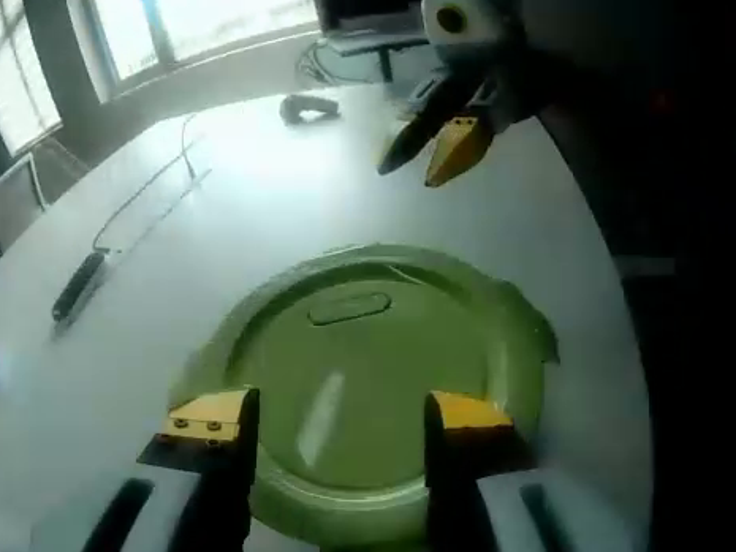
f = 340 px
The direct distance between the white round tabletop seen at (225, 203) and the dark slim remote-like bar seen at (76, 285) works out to 9.5 inches.
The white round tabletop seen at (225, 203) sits 16.8 inches from the camera.
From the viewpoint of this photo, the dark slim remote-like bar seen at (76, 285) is 12.3 inches away.
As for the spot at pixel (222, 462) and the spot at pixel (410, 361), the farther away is the spot at pixel (410, 361).
